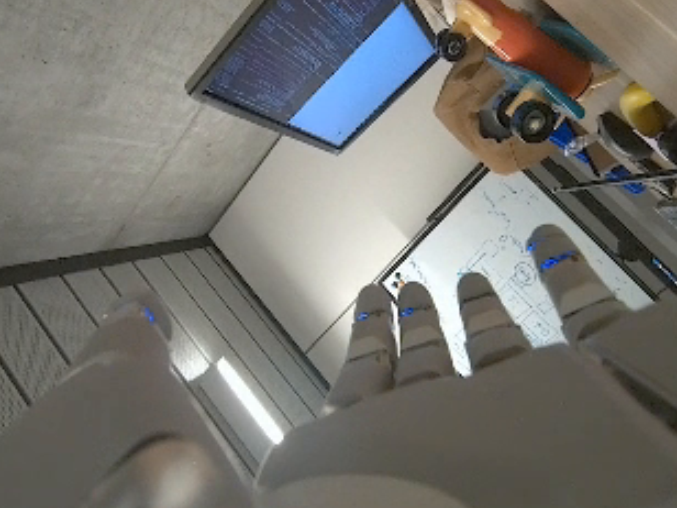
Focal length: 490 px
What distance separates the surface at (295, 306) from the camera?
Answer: roughly 2.71 m
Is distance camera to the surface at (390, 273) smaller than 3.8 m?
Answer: yes
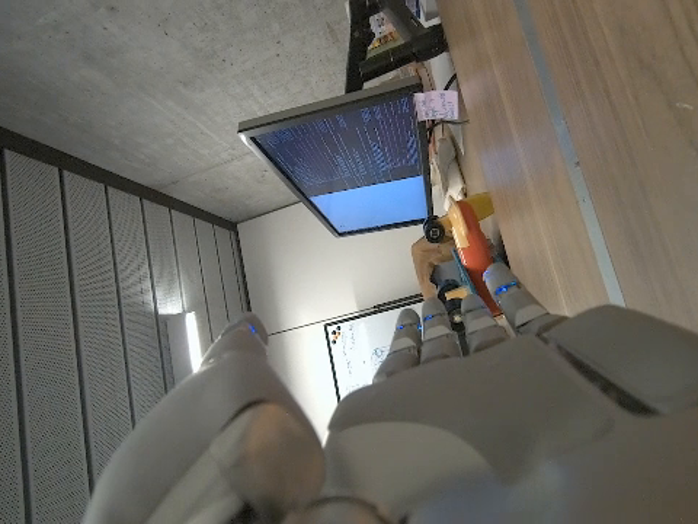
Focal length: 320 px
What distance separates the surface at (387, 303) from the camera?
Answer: roughly 2.06 m
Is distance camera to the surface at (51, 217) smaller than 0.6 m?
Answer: no
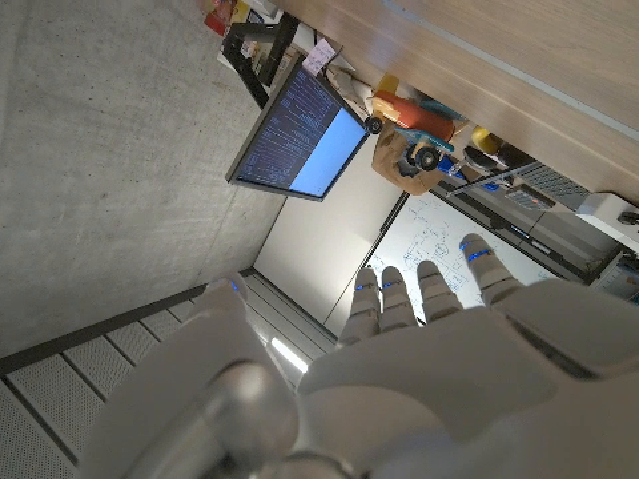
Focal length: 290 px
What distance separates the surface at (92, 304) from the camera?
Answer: roughly 1.51 m
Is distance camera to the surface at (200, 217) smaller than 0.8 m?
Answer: no
